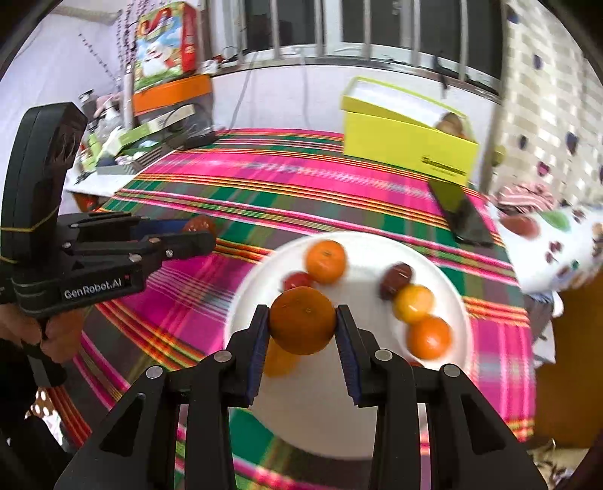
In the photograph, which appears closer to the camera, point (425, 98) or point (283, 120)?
point (425, 98)

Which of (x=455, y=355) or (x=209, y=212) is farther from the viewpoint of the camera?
(x=209, y=212)

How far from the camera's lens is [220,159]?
453 mm

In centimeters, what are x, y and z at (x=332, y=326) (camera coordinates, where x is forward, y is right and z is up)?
(10.9, 1.6, -3.6)

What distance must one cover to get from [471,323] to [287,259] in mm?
194

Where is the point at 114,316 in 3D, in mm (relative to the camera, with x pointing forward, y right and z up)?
(191, -208, -71)

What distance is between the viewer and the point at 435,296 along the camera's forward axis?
18.2 cm

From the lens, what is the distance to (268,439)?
12.3 cm

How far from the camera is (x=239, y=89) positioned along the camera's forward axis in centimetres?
63.7

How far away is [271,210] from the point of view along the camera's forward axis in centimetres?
30.9

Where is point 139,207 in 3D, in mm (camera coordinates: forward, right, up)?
(343, -291, 82)

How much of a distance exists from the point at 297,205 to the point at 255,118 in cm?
58.3

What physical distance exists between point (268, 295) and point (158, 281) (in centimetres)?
13.4

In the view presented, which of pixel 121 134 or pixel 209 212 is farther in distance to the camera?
pixel 121 134

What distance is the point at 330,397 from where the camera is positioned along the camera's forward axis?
0.467 ft

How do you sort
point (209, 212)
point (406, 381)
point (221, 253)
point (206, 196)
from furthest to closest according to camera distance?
point (206, 196)
point (209, 212)
point (221, 253)
point (406, 381)

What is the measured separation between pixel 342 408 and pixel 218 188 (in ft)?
1.16

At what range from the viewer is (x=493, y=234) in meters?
0.26

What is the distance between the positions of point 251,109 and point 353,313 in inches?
30.23

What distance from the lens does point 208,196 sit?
0.34 metres

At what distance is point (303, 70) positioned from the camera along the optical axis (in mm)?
537

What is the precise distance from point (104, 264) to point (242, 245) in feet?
0.59

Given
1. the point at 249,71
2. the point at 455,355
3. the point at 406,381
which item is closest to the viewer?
the point at 406,381
